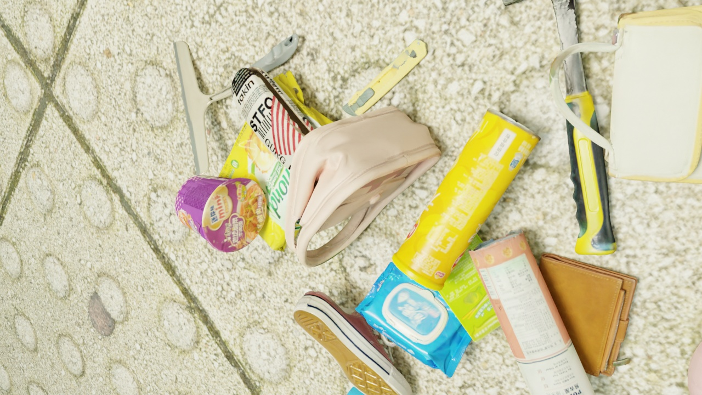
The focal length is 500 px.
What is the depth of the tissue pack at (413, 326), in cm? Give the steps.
Edges: (372, 285), (464, 351)
Physical span across the line of sight ≈ 15.4 cm
Apparent span = √((464 - 372)² + (351 - 285)²) = 113 px
Depth = focal length · physical span / apparent span = 500 · 15.4 / 113 = 68.1 cm
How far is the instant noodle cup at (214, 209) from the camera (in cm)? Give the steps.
Edges: (175, 211), (266, 211)
Physical span across the line of sight ≈ 13.5 cm
Apparent span = 266 - 175 = 91 px
Depth = focal length · physical span / apparent span = 500 · 13.5 / 91 = 74.2 cm
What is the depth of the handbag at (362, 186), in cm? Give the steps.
Edges: (292, 250), (424, 124)
Physical span across the line of sight ≈ 23.8 cm
Apparent span = √((424 - 292)² + (250 - 124)²) = 182 px
Depth = focal length · physical span / apparent span = 500 · 23.8 / 182 = 65.4 cm
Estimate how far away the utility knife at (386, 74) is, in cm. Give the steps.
Edges: (347, 114), (426, 44)
Physical span across the line of sight ≈ 14.2 cm
Apparent span = √((426 - 347)² + (114 - 44)²) = 106 px
Depth = focal length · physical span / apparent span = 500 · 14.2 / 106 = 67.0 cm
